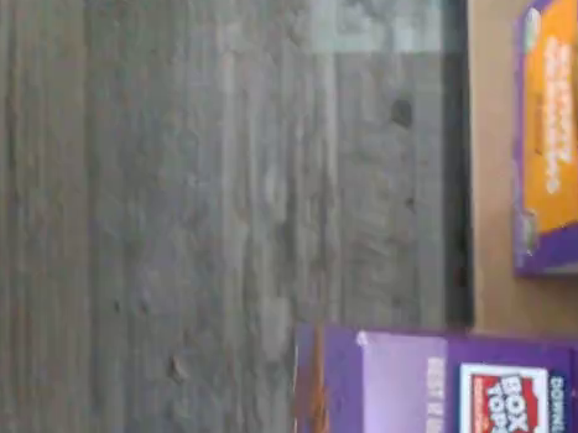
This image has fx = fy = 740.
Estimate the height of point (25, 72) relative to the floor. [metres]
0.000
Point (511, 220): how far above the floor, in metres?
0.069
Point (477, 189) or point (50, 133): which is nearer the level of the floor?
point (50, 133)
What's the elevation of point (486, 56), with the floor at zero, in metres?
0.069
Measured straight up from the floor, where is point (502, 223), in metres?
0.069
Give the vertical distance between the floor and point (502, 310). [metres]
0.069
